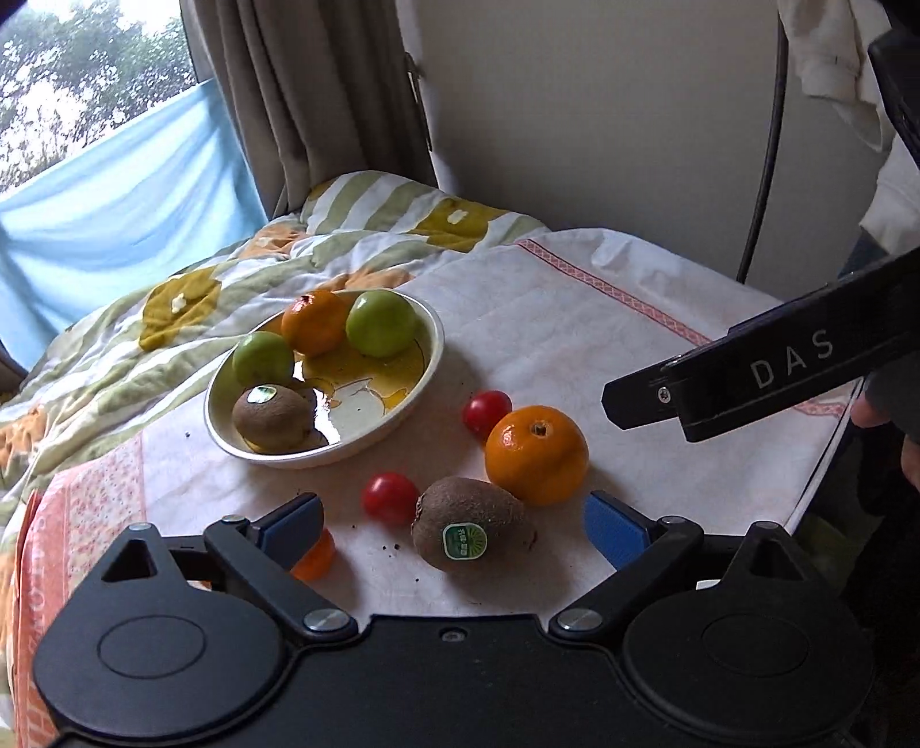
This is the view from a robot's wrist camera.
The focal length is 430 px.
width of the green sticker: 2 cm
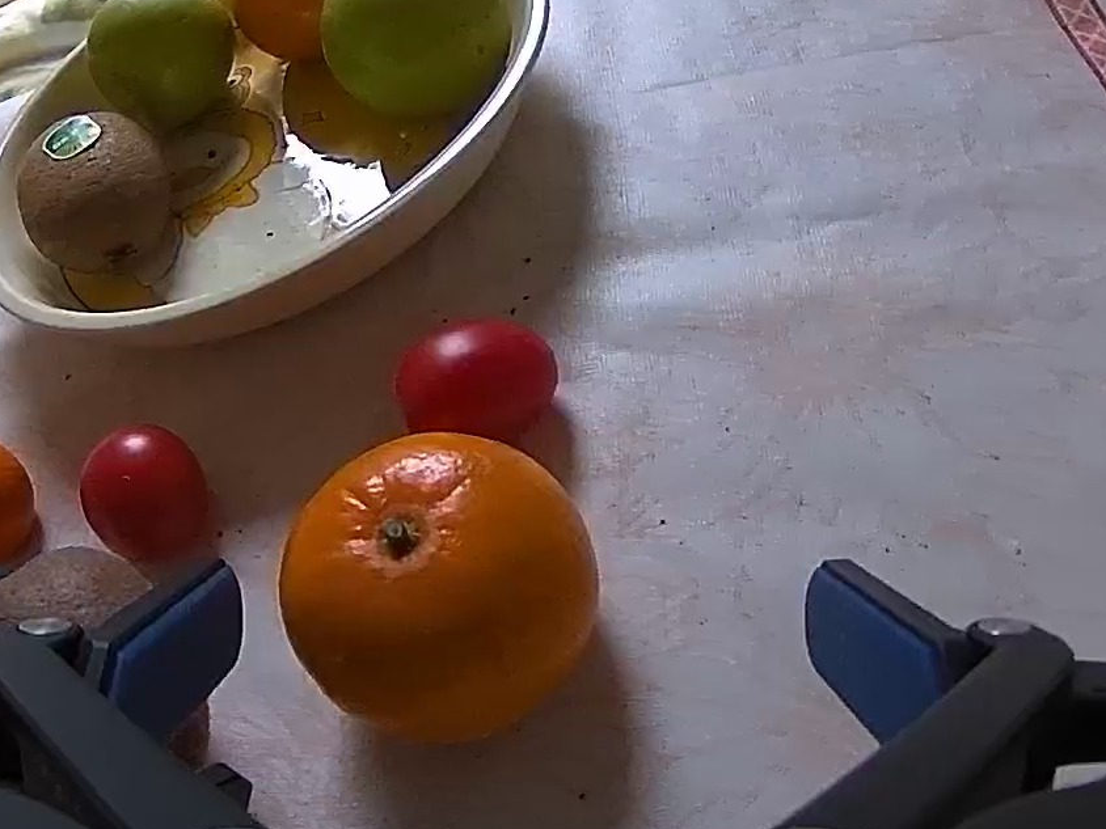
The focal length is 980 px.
width of the large orange: 6 cm
